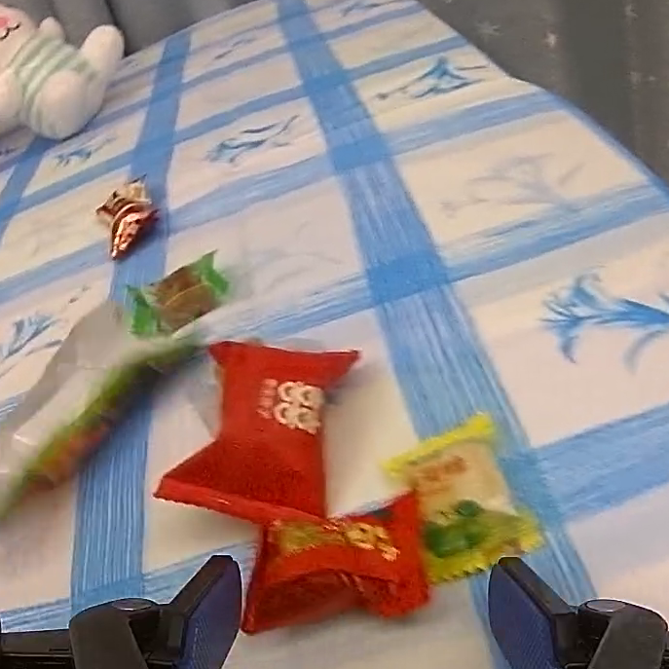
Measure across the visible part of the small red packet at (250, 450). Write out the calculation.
Real size: about 5.1 cm
Edges: (237, 517), (272, 347)
Size in the image = sqrt((272 - 237)^2 + (517 - 347)^2) = 174 px
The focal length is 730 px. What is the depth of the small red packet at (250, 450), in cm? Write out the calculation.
Distance from the camera = focal length * real size / size in the image = 730 * 5.1 / 174 = 21.4 cm
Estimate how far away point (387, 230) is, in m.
0.297
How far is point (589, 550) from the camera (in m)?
0.172
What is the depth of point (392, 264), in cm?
27.9
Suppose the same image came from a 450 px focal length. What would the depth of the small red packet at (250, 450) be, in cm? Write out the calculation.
Distance from the camera = focal length * real size / size in the image = 450 * 5.1 / 174 = 13.2 cm
